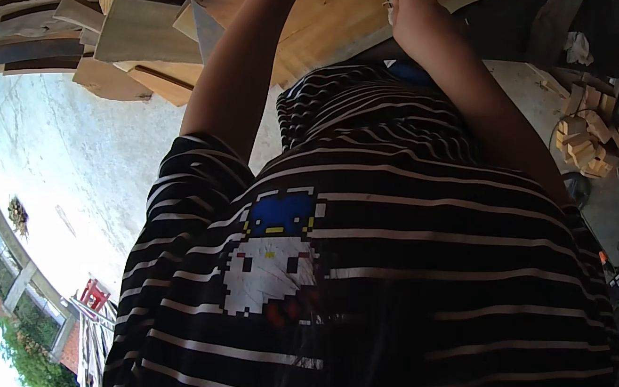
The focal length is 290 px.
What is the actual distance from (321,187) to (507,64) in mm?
1322

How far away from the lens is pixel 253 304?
0.389ft

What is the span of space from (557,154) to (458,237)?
63.88 inches

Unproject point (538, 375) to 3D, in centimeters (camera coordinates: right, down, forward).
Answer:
(11.0, 9.4, 8.9)

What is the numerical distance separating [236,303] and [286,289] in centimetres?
2.6

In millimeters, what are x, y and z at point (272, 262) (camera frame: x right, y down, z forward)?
(-17, 30, 126)

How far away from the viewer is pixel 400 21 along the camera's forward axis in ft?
0.882

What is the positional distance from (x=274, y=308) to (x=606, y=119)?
1.645 meters

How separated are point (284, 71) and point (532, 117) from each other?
1300 millimetres

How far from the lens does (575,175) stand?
3.805 feet

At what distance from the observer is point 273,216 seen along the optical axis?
0.138 m

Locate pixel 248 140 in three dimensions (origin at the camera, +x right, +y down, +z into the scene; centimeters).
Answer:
(-6.5, -5.5, 29.6)

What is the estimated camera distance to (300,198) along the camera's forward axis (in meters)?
0.138

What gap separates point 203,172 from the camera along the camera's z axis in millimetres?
220

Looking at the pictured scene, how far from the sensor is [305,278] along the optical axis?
118 mm

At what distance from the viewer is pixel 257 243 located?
0.439 ft

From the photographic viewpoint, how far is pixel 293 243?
0.127m
